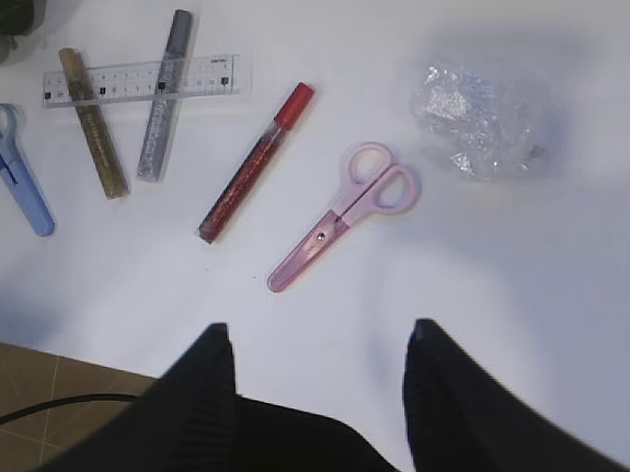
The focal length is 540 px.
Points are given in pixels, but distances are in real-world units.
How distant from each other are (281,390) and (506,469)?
31.2 centimetres

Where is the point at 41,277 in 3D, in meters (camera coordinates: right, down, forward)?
(-0.215, 0.033, 0.429)

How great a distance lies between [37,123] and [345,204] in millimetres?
270

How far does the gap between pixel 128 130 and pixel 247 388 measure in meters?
0.215

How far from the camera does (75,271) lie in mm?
420

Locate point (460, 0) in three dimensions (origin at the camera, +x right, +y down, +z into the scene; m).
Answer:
(0.096, -0.156, 0.354)

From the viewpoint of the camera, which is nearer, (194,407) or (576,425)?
(194,407)

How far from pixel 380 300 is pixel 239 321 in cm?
10.1

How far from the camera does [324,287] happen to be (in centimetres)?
36.3

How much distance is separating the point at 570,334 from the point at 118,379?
1180 mm

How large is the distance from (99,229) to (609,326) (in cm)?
35.7

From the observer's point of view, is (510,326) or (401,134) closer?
(510,326)

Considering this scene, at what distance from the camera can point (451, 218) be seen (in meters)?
0.343

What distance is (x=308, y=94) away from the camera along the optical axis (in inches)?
14.53

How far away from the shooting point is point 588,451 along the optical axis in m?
0.072

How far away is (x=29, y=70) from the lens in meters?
0.451

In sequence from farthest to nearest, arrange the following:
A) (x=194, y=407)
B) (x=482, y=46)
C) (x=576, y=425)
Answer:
(x=482, y=46) → (x=576, y=425) → (x=194, y=407)

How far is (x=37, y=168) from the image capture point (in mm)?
439

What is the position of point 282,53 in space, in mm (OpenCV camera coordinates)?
(-24, -132, 387)

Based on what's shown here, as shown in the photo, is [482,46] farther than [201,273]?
No

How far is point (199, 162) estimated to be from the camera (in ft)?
1.306

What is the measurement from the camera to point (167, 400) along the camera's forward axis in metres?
0.085

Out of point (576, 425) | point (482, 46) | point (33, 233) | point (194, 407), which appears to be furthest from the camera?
point (33, 233)
